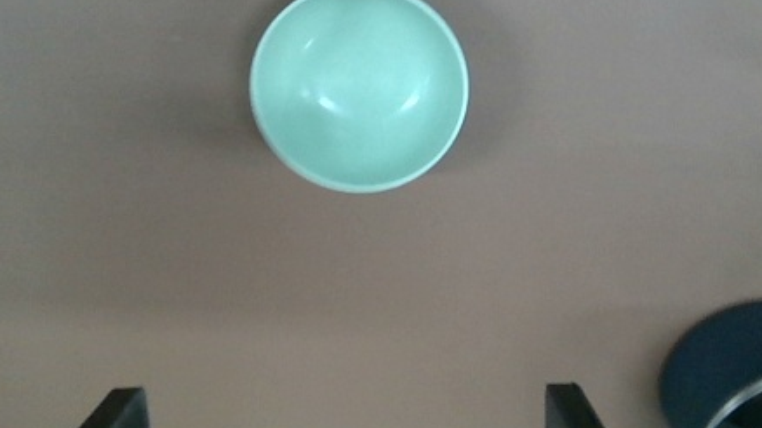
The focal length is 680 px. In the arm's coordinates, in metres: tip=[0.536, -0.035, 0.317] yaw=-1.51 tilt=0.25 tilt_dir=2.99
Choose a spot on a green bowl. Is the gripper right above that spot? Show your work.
Green bowl: pixel (360, 66)
Where the gripper would land: (397, 74)
Error right in the picture ≈ -0.025 m
Error up in the picture ≈ 0.005 m
Picture right, in the arm's axes = (cos(yaw), sin(yaw)) = (cos(-1.51), sin(-1.51)) = (0.061, -0.998)
Picture up, in the arm's axes = (-sin(yaw), cos(yaw)) = (0.998, 0.061)
Move = error right × picture right + error up × picture up = -0.025 × (0.061, -0.998) + 0.005 × (0.998, 0.061) = (0.003, 0.025) m
Goal = tip + move = (0.536, -0.035) + (0.003, 0.025) = (0.539, -0.010) m
Distance to move = √(0.003² + 0.025²) = 0.025 m
Lined up (within 0.02 m)? 0.025 ≥ 0.02, so no
